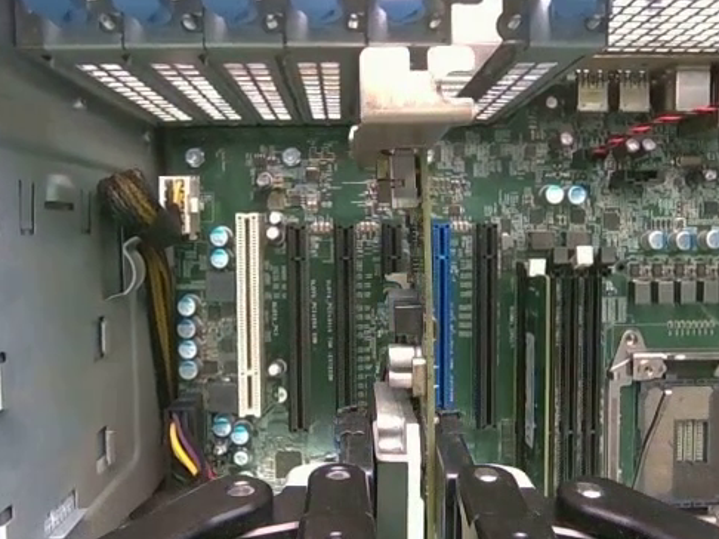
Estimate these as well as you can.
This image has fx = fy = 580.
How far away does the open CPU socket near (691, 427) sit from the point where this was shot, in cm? 26.3cm
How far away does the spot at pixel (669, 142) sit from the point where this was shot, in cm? 25.5cm
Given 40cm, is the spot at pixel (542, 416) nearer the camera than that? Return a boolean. true
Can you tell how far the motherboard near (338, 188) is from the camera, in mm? 254mm
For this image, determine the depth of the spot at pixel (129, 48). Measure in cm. 14.4cm
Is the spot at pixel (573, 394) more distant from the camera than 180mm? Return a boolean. true
